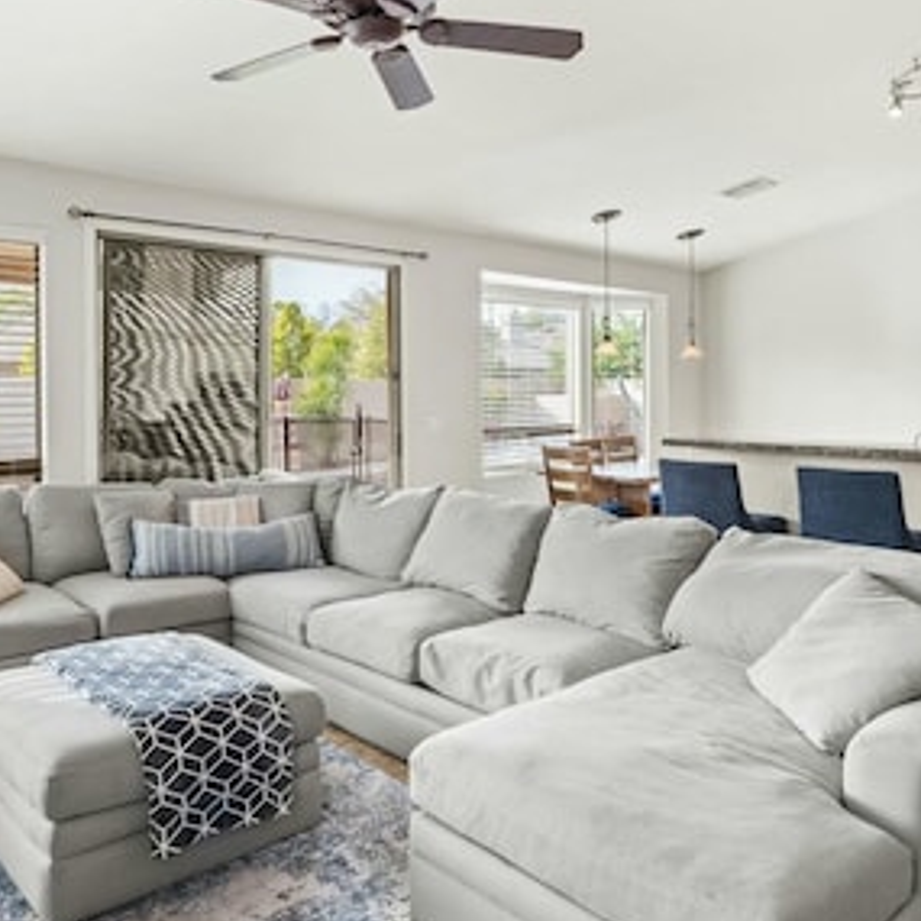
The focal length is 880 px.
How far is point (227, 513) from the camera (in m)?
4.340
